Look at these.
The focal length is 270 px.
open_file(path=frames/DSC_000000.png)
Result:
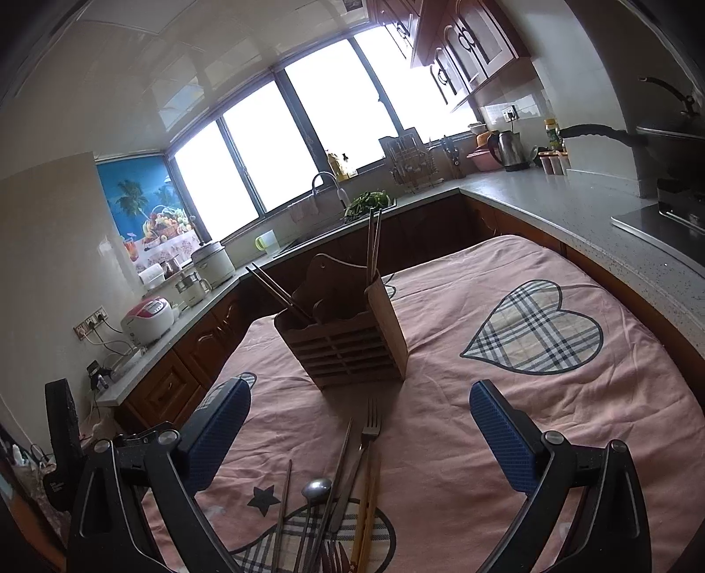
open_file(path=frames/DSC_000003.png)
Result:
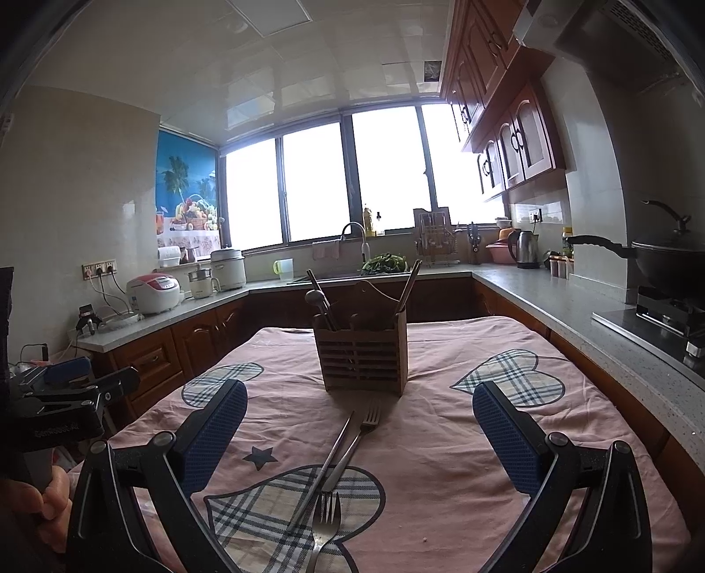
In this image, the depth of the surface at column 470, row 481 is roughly 0.22 metres.
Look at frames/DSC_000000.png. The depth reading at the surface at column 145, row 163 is 1.63 metres.
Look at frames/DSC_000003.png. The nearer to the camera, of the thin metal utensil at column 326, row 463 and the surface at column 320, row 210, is the thin metal utensil at column 326, row 463.
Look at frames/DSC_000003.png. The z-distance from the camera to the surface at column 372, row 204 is 2.19 metres.
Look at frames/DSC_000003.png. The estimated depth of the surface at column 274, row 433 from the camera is 0.34 metres.
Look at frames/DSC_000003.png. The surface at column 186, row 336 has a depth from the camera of 1.15 metres.
